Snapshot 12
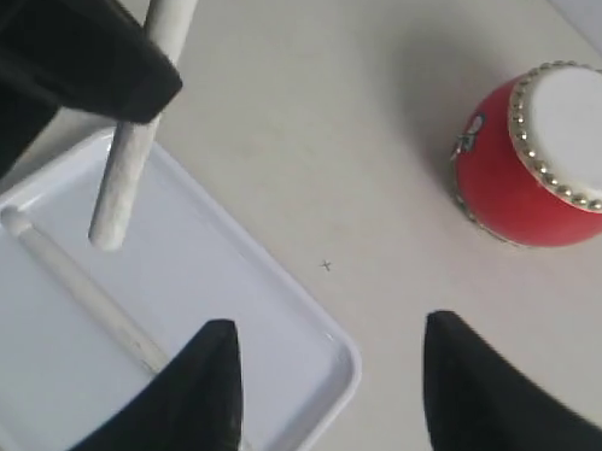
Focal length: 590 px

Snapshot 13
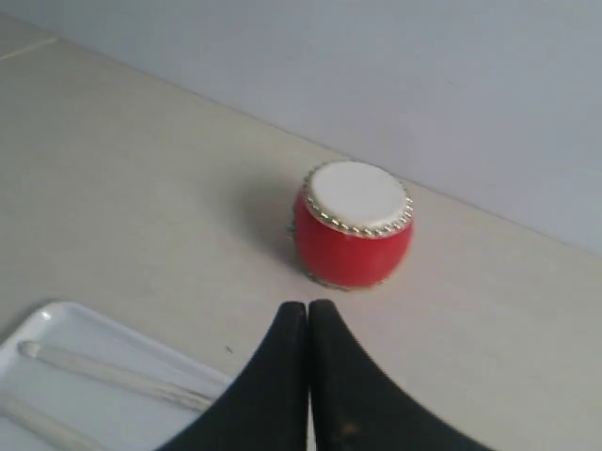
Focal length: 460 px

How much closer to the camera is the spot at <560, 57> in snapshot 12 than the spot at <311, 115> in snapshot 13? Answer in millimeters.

151 mm

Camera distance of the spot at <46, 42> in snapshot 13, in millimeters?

887 mm

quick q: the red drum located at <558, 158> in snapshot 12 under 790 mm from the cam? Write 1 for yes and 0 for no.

1

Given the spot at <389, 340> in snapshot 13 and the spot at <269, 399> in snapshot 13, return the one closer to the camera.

The spot at <269, 399> in snapshot 13

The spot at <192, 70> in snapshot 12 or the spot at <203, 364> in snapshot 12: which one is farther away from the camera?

The spot at <192, 70> in snapshot 12

